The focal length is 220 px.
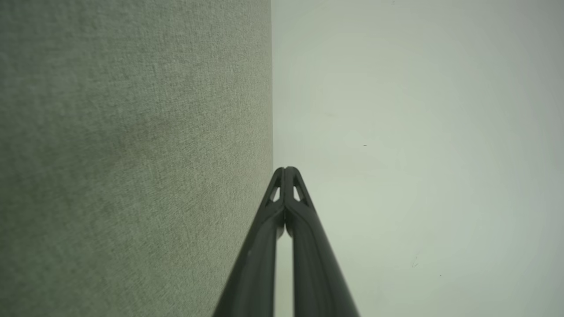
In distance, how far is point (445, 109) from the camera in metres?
0.491

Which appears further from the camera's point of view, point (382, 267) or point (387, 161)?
point (382, 267)

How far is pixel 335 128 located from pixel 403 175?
0.229 metres

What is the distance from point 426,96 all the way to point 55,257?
633 mm

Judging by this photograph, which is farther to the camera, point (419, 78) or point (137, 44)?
point (419, 78)

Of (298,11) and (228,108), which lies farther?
(298,11)

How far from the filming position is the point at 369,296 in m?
0.728

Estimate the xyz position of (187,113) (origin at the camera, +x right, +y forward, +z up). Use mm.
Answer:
(-60, 138, 38)

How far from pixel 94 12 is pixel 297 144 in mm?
523

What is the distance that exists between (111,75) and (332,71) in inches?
19.21

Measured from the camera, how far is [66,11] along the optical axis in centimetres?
6.9

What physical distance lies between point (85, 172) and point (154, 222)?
1.94 inches

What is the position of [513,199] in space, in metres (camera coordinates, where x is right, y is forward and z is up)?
(0.612, 0.517, -0.071)

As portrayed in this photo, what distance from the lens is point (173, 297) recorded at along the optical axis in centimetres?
15.2

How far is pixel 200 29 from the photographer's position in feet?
0.447

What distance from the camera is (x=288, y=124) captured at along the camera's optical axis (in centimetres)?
56.4

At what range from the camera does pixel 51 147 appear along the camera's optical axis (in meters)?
0.075

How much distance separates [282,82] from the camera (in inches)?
20.31

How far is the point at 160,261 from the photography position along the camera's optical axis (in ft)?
0.443

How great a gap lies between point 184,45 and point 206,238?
145 mm

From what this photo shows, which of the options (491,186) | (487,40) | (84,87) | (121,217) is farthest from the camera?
(491,186)

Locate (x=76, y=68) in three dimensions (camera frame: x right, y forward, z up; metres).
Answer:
(-0.077, 0.077, 0.040)

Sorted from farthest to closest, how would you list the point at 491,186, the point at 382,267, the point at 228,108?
the point at 382,267
the point at 491,186
the point at 228,108
